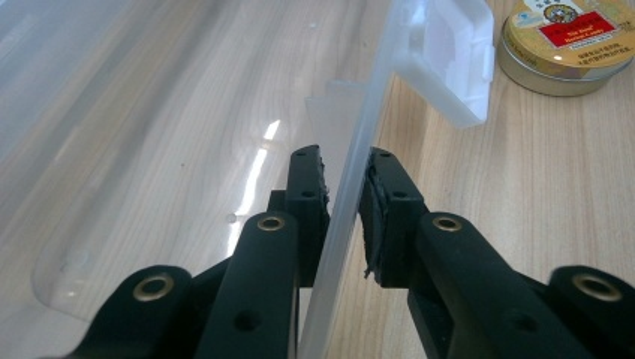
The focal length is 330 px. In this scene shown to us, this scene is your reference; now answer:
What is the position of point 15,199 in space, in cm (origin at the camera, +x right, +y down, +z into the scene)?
(-19.4, 1.3, 20.8)

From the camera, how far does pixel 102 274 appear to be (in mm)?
178

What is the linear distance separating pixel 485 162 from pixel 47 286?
0.255 metres

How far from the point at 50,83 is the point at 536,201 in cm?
34.9

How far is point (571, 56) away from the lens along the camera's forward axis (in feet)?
0.591

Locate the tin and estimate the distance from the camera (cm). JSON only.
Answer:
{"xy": [566, 36], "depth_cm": 18.7}

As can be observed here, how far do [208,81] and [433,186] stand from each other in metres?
0.171

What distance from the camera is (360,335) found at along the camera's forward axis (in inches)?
5.94

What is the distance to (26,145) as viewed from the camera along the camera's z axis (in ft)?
0.747

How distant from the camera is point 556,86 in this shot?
0.619 ft

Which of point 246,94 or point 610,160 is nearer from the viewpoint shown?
point 610,160

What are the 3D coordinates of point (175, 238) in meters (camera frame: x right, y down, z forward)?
(-0.080, 0.033, 0.183)

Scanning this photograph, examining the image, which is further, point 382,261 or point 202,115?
point 202,115

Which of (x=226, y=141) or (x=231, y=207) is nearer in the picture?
(x=231, y=207)

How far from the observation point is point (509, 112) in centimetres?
19.6

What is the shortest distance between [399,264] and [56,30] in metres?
0.360

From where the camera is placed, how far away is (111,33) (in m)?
0.275

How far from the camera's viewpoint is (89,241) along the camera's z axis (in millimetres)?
188
